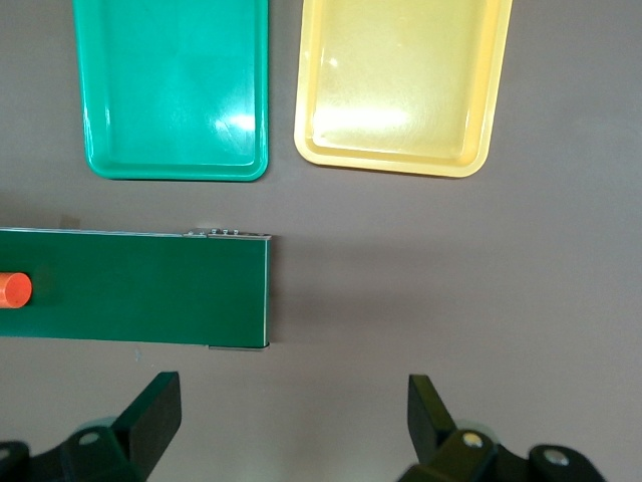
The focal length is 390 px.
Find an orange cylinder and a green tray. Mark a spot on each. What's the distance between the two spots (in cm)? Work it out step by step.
Orange cylinder: pixel (16, 288), depth ≈ 49.3 cm
Green tray: pixel (173, 69), depth ≈ 53.4 cm
Difference in the image plane ≈ 35.1 cm
Depth difference = 53.4 - 49.3 = 4.1 cm
Straight-line distance = √(difference in the image plane² + depth difference²) = √(35.1² + 4.1²) = 35.3 cm
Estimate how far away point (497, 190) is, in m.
0.558
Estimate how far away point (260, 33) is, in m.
0.515
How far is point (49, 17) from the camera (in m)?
0.523
